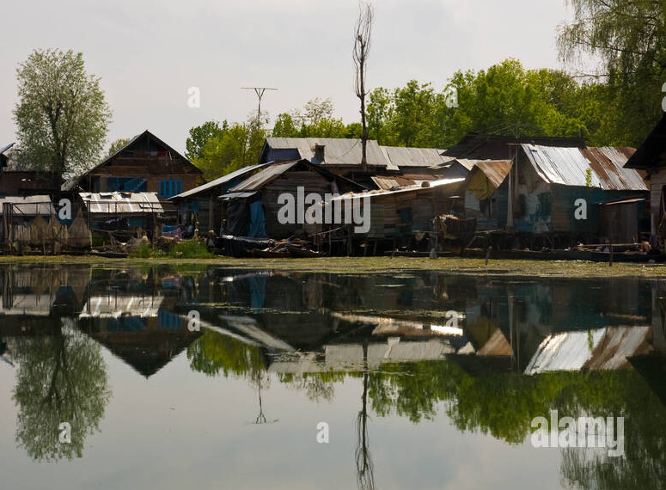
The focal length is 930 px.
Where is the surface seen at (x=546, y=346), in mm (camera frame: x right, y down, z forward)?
(2678, 1281, 11692)

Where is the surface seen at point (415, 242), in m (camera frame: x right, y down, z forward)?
(4.17, -0.11, 47.04)

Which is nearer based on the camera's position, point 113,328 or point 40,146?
point 113,328

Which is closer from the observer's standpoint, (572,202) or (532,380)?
(532,380)

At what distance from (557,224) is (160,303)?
82.5ft

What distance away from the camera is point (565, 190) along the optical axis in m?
40.5

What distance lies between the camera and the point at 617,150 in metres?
43.9

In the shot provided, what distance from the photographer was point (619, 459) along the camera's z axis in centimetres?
621

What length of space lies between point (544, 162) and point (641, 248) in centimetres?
795

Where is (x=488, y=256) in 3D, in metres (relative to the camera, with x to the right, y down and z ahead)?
(6.40, 0.48, 38.28)

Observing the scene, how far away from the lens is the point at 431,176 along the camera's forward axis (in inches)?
2718

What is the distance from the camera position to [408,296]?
20152 mm

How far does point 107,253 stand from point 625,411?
47.3 meters

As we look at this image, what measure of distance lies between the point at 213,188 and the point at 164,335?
46.8m

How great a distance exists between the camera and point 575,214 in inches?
1598

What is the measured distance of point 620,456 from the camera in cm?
628

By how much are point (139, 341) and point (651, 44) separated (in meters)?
36.2

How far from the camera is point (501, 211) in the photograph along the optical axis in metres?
44.4

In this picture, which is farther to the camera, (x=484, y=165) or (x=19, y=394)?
(x=484, y=165)

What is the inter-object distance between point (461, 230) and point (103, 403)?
38058 millimetres

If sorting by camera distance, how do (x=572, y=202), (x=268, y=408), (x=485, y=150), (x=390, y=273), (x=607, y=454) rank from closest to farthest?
(x=607, y=454) → (x=268, y=408) → (x=390, y=273) → (x=572, y=202) → (x=485, y=150)

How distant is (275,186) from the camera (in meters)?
49.2

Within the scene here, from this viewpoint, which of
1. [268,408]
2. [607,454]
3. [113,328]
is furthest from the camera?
[113,328]
